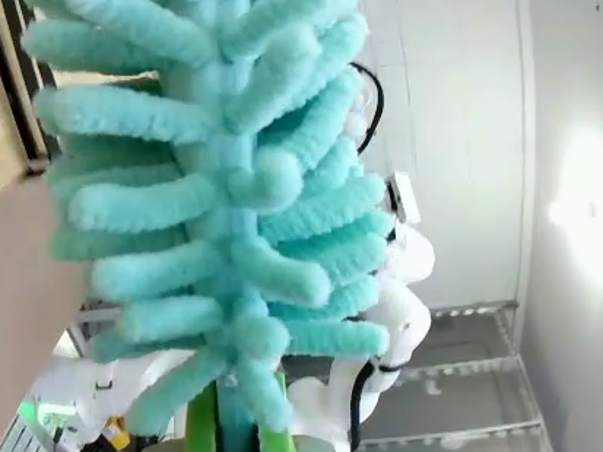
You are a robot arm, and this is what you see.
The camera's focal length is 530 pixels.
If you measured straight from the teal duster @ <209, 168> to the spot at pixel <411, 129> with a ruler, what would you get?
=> 11.6 ft
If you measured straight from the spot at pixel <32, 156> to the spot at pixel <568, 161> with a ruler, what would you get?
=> 10.7 ft
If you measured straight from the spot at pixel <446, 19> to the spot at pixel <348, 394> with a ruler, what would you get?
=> 9.2 ft
